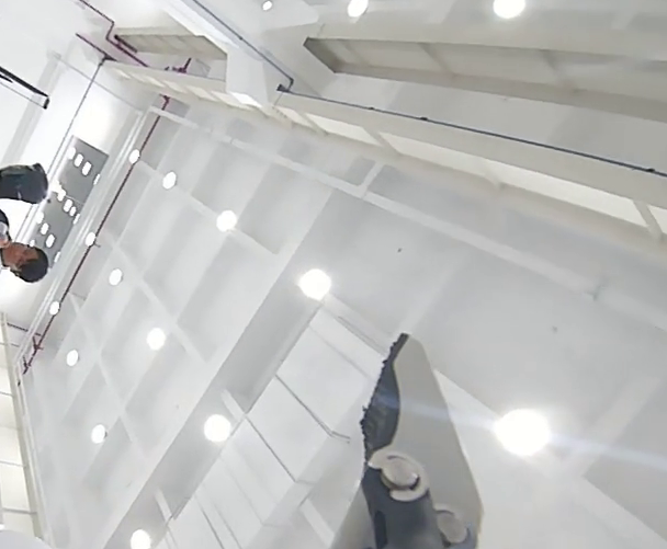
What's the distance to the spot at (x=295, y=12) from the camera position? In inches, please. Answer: approximately 261.4 inches
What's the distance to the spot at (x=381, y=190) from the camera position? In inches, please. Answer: approximately 227.8 inches
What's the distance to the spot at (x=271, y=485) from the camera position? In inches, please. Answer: approximately 202.3 inches
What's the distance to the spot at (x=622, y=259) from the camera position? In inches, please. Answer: approximately 164.4 inches
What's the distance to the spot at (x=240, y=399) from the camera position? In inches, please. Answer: approximately 243.4 inches
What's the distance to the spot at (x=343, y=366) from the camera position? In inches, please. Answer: approximately 206.0 inches
